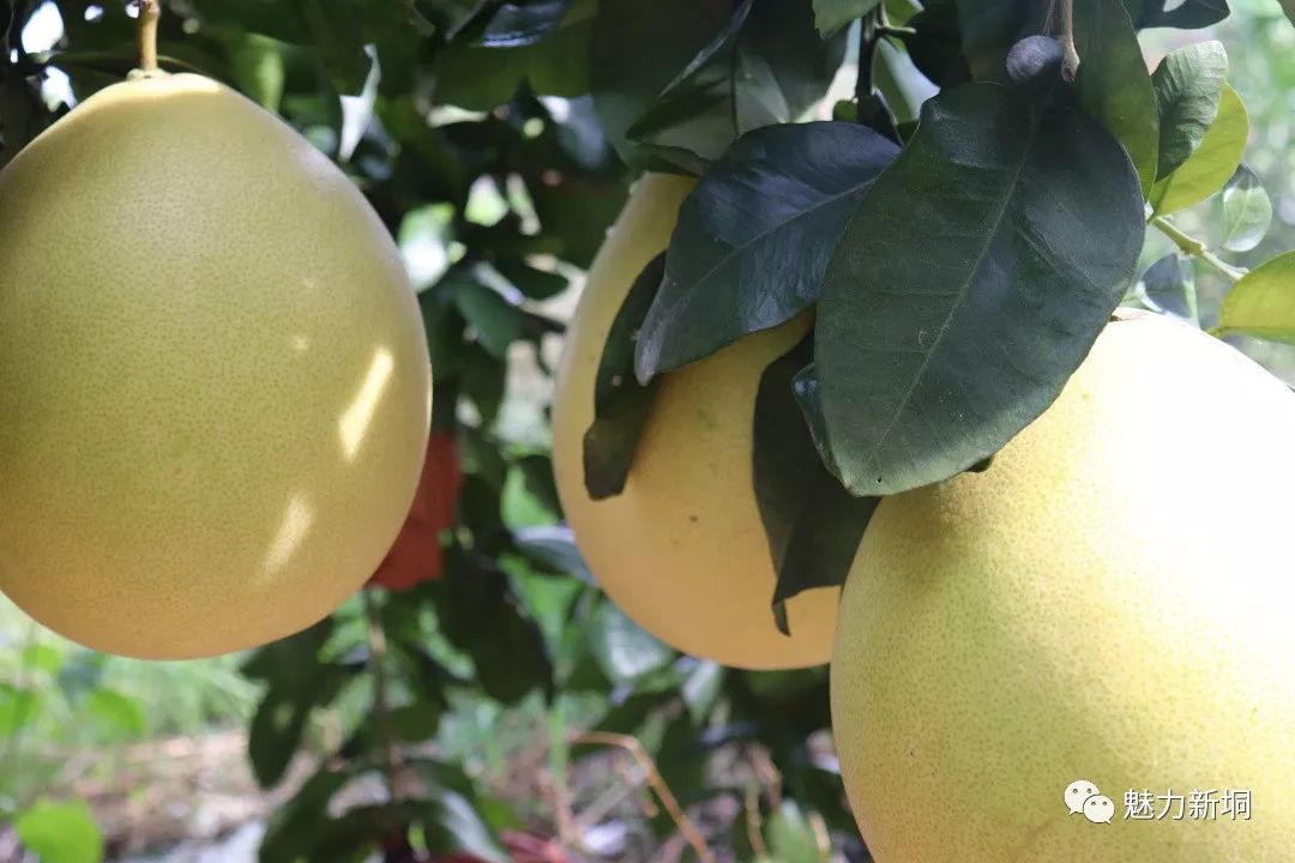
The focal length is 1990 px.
Need depth of point (971, 496) from the camera.
approx. 56.2cm

Estimate, in the real 3D scene, the distance from the yellow pomelo located at (681, 477) to the tree branch located at (1197, 248).
approx. 18.6cm

Which is closer to where the photo was taken from, the twig located at (381, 695) or the yellow pomelo located at (681, 477)?
the yellow pomelo

Is it the case that the green leaf located at (971, 287) is closer to the camera than point (423, 530)? Answer yes or no.
yes

How far off is the tree branch located at (1197, 248) from whoever took this picture?
approx. 62.1cm

What is the depth value of the leaf midrib located at (959, 291)?
approx. 53.9cm

